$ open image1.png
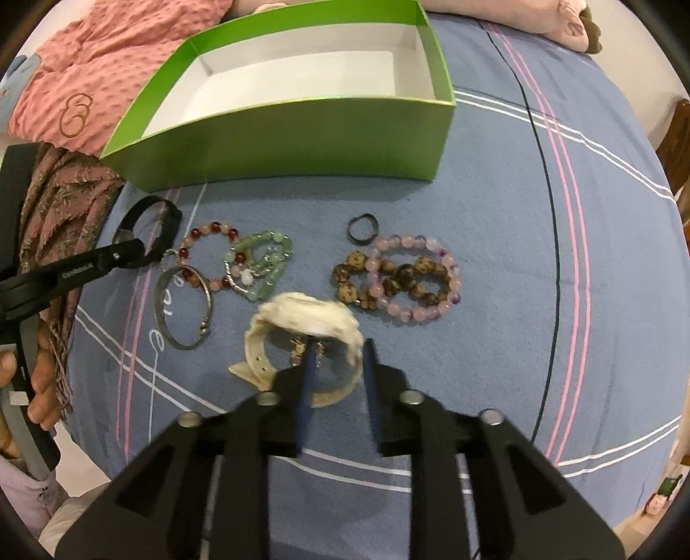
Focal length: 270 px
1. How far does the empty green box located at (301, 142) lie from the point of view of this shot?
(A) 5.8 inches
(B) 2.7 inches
(A)
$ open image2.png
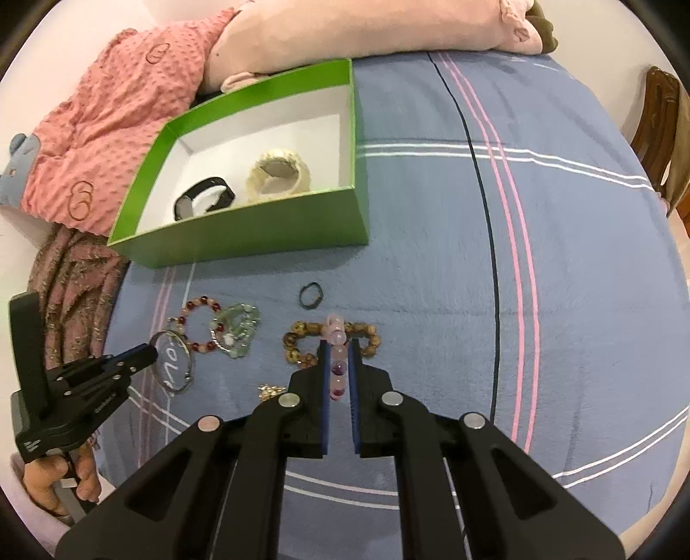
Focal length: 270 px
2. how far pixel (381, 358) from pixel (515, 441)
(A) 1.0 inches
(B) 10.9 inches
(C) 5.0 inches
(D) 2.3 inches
(C)
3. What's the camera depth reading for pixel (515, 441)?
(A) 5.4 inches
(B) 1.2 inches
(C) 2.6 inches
(A)
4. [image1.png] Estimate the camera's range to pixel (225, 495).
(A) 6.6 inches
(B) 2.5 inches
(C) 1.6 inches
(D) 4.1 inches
(C)
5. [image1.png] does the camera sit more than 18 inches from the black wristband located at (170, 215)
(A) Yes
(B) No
(B)
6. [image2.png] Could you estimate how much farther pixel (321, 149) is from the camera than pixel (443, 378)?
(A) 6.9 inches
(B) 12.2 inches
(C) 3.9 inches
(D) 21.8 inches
(C)
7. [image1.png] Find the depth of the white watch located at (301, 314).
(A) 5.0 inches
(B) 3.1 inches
(A)
